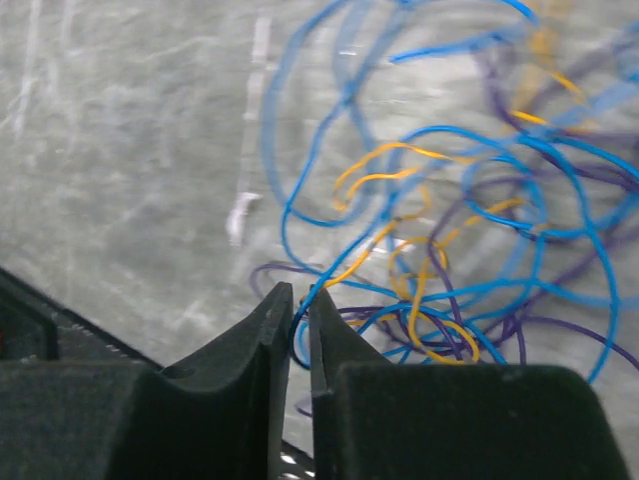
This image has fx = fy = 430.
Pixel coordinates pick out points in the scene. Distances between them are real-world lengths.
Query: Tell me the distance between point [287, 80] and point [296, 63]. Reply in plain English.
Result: ~0.8 centimetres
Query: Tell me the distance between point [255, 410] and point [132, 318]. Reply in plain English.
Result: ~24.6 centimetres
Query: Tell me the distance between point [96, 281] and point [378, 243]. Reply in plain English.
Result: ~21.1 centimetres
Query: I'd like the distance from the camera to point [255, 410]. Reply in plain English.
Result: Approximately 7.0 centimetres.
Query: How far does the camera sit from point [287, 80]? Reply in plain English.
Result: Estimated at 19.1 centimetres.
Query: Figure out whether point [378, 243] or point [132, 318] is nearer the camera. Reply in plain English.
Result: The closer one is point [378, 243].
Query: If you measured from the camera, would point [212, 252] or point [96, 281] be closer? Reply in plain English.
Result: Point [212, 252] is nearer.
